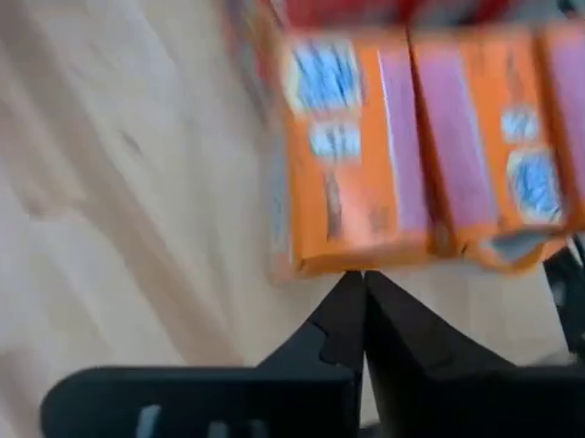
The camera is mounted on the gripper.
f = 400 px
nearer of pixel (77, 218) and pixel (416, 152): pixel (416, 152)
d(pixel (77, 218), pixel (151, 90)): 13.3 cm
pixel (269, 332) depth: 34.8 cm
